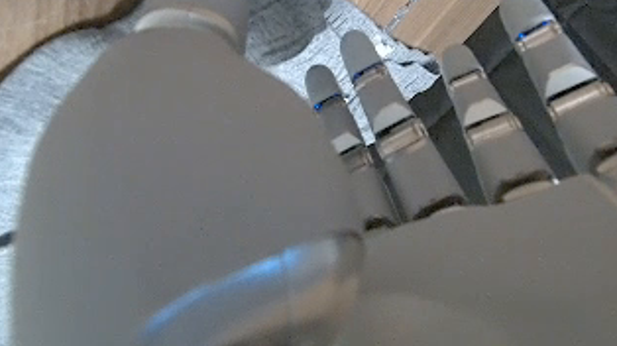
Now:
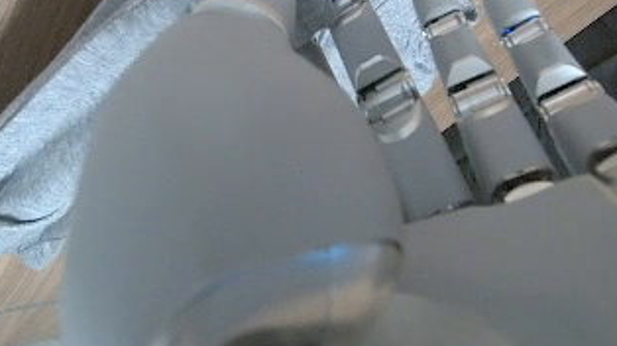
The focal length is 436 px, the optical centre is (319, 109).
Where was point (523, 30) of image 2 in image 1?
moved
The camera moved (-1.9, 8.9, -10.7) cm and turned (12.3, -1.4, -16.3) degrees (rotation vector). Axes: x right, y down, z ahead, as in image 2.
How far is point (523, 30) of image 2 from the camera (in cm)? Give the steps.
Match in image 1: it moved, so can't triangulate
Depth by eye ≈ 12.8 cm
